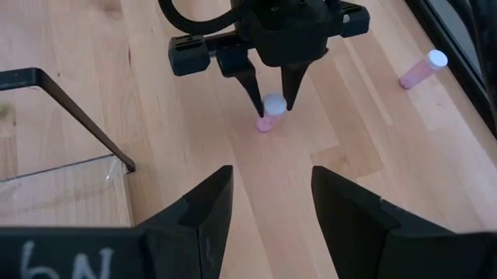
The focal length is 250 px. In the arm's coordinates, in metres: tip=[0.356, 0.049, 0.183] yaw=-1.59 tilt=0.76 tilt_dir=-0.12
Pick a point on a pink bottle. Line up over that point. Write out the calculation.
Pink bottle: at (436, 61)
Where the gripper would land: (239, 220)
Error right in the picture ≈ 0.251 m
Error up in the picture ≈ 0.195 m
Picture right, in the arm's axes = (cos(yaw), sin(yaw)) = (cos(-1.59), sin(-1.59)) = (-0.019, -1.000)
Picture up, in the arm's axes = (-sin(yaw), cos(yaw)) = (1.000, -0.019)
Move = error right × picture right + error up × picture up = 0.251 × (-0.019, -1.000) + 0.195 × (1.000, -0.019) = (0.190, -0.255) m
New position = tip + move = (0.356, 0.049) + (0.190, -0.255) = (0.546, -0.206) m
Length of the move = √(0.190² + (-0.255)²) = 0.318 m
Lined up to begin with (within 0.02 m)? 0.318 ≥ 0.02, so no
